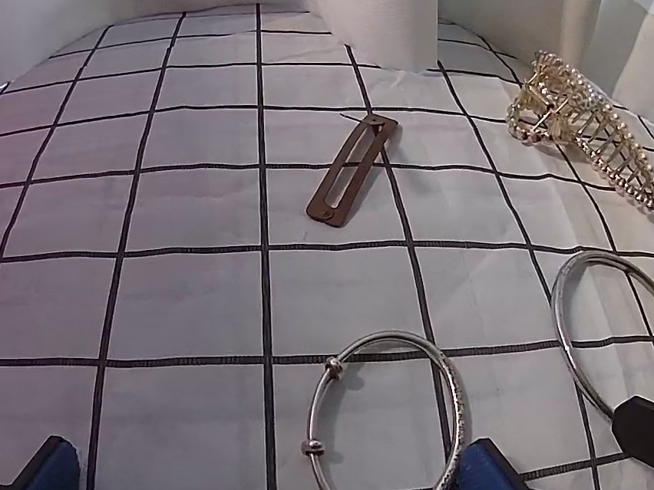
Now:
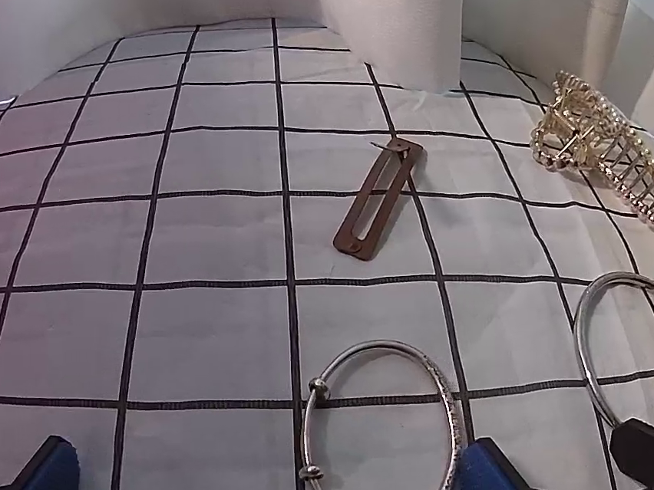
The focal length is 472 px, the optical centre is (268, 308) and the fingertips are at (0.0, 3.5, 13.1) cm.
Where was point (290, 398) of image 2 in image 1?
[261, 353]
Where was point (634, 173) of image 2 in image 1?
[611, 148]
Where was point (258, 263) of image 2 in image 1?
[233, 230]
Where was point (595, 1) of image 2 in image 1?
out of view
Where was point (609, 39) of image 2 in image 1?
[586, 17]
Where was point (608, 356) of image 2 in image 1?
[582, 322]
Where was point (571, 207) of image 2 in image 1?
[546, 179]
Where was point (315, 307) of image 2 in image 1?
[287, 270]
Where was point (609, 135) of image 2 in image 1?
[583, 109]
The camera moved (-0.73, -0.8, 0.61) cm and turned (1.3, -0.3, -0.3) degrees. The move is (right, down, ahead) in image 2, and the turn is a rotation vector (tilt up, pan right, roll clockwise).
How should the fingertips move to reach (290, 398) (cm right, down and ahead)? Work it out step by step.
Match in image 1: (261, 353)
Lens distortion: small
Without the rotation = (261, 353) rotated by (-1.3, 0.3, 0.3) degrees = (263, 364)
Disparity in y = 364 - 398 = -34 px
Pixels from centre = 364 - 308 = 56 px
Depth = (focal length * move down - pixels from centre * move ahead) / disparity = (472 * (-0.8) - 56 * 0.61) / (-34) = (-377.6 - 34.16) / (-34) = -411.76 / (-34) = 12.1 cm
Right of the camera = (x - centre x) * depth / focal length = (290 - 268) * 12.1 / 472 = 0.6 cm
Down from the camera = (y - centre y) * depth / focal length = (398 - 308) * 12.1 / 472 = 2.3 cm
From the fingertips = (right, down, depth) - fingertips = (0.6, 2.3, 12.1) - (0.0, 3.5, 13.1) = (0.6, -1.2, -1.0) cm
Is that point where the fingertips would close? maybe
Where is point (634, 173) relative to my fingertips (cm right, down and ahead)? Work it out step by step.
Match in image 1: (611, 148)
Lens distortion: too large to triangulate
Depth by eye: about 18.1 cm
Right of the camera: about 18.8 cm
Down from the camera: about -7.0 cm
From the fingertips = (right, down, depth) - fingertips = (18.8, -7.0, 18.1) - (0.0, 3.5, 13.1) = (18.8, -10.5, 5.0) cm
Is that point where the fingertips would close? no
